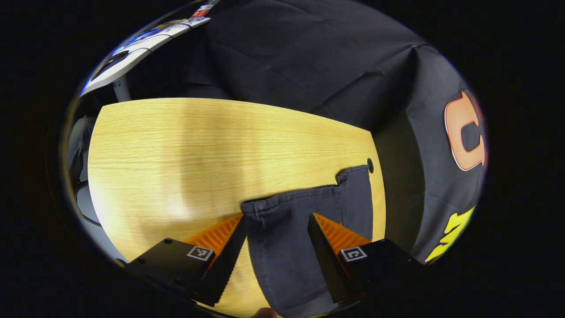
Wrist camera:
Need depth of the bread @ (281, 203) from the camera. bread not found
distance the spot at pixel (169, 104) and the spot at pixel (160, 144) about 2.4 inches
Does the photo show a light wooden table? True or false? true
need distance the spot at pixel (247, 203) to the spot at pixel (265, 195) about 1.1 inches
